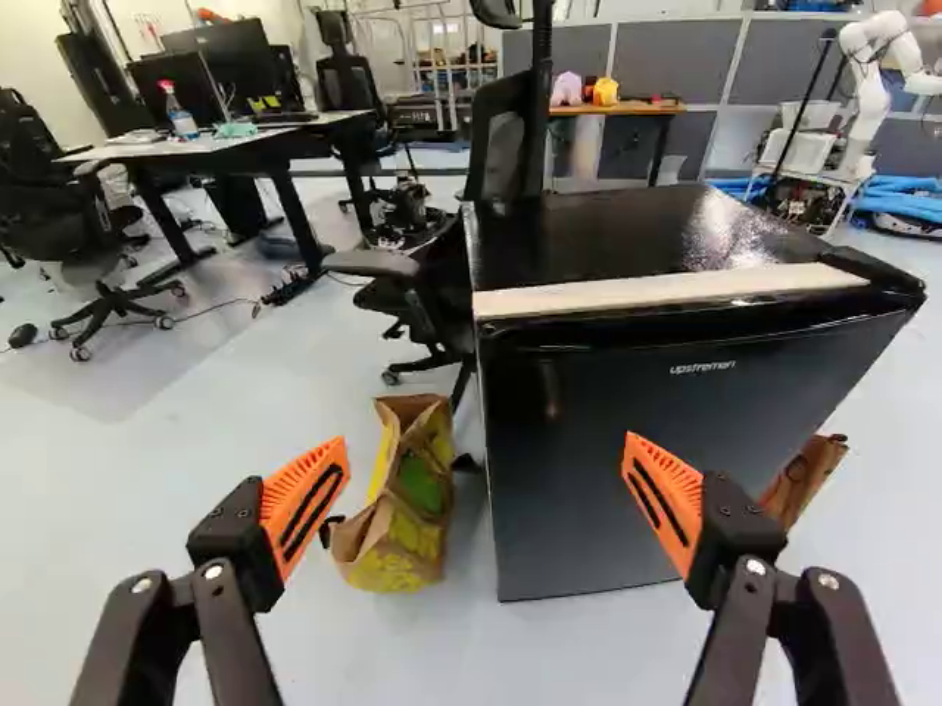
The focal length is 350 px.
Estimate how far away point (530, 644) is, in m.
0.776
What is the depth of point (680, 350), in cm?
34.7
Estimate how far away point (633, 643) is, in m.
0.763
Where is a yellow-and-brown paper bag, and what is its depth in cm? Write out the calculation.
Pixel: (405, 509)
Edge pixels: (375, 592), (408, 396)
Span in pixels = √((408 - 375)² + (592 - 396)²) = 199 px
True span ≈ 47.0 cm
Depth = focal length · true span / span in pixels = 350 · 47.0 / 199 = 82.7 cm
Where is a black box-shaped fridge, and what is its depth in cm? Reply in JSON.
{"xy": [582, 500], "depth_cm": 52.8}
